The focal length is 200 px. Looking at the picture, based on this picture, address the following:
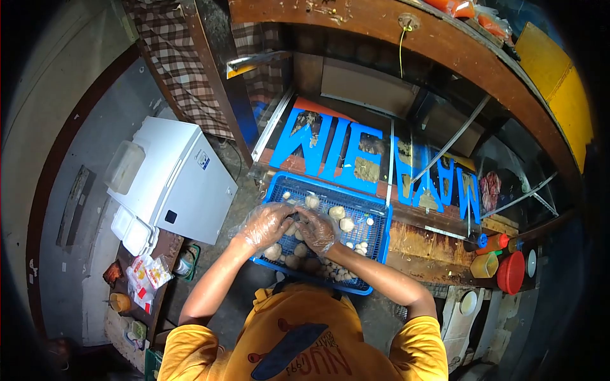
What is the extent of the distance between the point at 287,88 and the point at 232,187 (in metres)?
1.036

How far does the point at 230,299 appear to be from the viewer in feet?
4.053

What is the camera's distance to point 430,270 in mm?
574

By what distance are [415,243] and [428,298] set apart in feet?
1.087

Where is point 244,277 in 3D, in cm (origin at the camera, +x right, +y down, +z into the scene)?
(-40.1, 64.4, 127.8)

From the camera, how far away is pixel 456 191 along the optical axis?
555 millimetres

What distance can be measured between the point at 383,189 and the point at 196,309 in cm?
59.0

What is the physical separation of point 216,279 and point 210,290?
3.1cm

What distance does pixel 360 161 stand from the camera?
59.1 cm

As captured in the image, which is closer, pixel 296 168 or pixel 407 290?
pixel 407 290

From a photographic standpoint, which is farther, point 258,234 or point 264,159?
point 264,159

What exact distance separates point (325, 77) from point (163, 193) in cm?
86.7

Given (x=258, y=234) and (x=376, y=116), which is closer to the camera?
(x=258, y=234)

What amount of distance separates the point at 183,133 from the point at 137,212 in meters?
0.468

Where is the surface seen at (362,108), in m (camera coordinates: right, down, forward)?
(0.251, -0.315, 0.707)

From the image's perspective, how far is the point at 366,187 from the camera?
55.8 centimetres

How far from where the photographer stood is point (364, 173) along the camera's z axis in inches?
22.62

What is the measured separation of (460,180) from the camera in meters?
0.572

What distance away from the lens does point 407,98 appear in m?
0.595

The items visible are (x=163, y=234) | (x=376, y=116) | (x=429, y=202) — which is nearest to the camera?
(x=429, y=202)

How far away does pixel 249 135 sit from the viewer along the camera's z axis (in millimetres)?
510

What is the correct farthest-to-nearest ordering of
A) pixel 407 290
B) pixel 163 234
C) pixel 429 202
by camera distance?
pixel 163 234
pixel 429 202
pixel 407 290

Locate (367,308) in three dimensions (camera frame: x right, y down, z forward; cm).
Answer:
(53.2, 93.8, 125.7)
